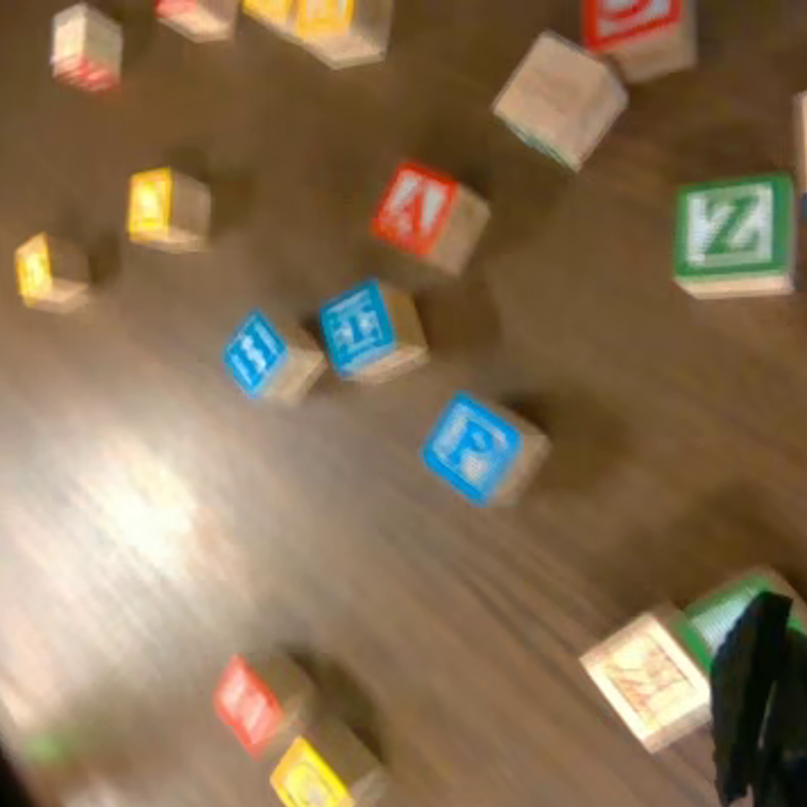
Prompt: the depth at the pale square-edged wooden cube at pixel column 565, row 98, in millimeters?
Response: 258 millimeters from the camera.

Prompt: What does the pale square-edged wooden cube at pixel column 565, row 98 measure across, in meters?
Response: Approximately 0.039 meters.

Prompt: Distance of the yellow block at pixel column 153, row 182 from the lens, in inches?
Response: Close to 15.2 inches.

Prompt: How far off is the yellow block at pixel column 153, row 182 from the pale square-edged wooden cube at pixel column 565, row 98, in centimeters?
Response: My estimate is 21.3 centimeters.

